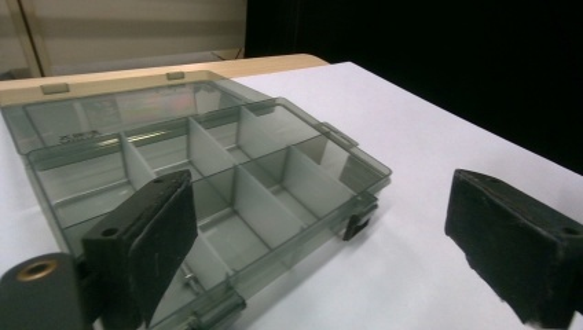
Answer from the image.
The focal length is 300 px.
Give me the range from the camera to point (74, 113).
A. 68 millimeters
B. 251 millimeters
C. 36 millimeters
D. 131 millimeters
B. 251 millimeters
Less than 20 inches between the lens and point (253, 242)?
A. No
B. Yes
B. Yes
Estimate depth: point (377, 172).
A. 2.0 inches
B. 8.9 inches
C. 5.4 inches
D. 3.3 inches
B. 8.9 inches
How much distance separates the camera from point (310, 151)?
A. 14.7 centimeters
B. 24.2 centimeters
B. 24.2 centimeters
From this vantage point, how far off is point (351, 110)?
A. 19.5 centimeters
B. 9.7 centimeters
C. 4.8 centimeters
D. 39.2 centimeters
D. 39.2 centimeters
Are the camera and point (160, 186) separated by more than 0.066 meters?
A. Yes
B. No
A. Yes
